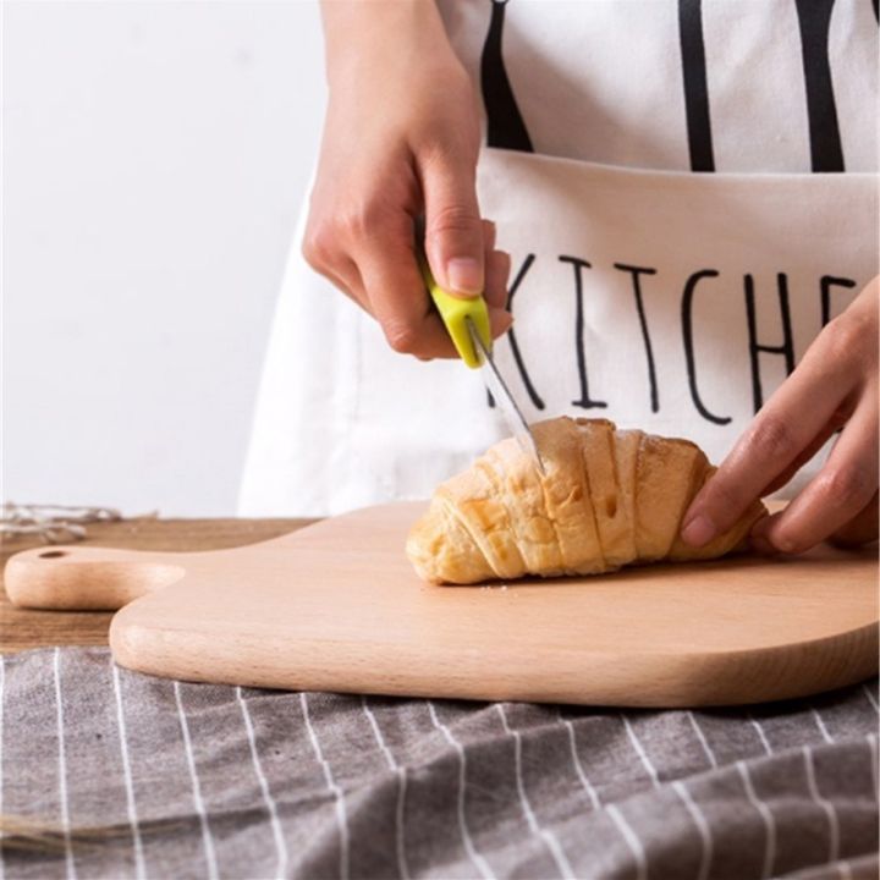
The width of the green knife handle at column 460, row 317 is 1.6cm.
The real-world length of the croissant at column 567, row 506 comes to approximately 12.1cm.
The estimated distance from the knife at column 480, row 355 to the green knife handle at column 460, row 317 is 1.7cm.
